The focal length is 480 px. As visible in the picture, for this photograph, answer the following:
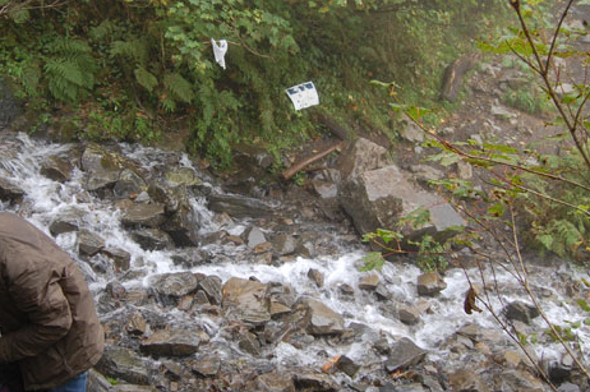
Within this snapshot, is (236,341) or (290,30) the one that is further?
(290,30)

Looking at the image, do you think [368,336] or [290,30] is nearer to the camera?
[368,336]

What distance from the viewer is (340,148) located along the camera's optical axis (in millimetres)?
9186

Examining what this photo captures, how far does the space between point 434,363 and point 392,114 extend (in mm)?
5759

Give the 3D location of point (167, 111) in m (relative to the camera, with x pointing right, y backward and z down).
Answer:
(-2.17, -8.03, -1.44)

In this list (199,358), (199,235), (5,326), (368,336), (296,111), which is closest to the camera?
(5,326)

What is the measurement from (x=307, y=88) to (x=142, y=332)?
188 inches

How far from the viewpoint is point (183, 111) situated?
8.16 metres

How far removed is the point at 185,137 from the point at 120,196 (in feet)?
5.51

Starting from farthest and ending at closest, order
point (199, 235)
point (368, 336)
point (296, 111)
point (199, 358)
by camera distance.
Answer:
point (296, 111), point (199, 235), point (368, 336), point (199, 358)

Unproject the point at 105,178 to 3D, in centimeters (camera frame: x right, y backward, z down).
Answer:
(-278, -684, -26)

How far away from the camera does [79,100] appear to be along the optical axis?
24.6ft

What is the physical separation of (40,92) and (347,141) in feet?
17.9

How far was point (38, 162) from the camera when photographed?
6.64 meters

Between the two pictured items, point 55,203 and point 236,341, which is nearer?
point 236,341

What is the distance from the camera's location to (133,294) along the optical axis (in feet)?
18.2

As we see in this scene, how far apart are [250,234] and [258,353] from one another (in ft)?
8.20

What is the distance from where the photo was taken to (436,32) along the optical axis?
12536mm

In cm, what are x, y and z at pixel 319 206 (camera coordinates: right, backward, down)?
(42, -833, 17)

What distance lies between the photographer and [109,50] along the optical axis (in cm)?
771

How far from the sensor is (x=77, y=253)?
5.85 m

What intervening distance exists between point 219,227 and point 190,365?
3.00 metres

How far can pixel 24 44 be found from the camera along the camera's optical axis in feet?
24.3
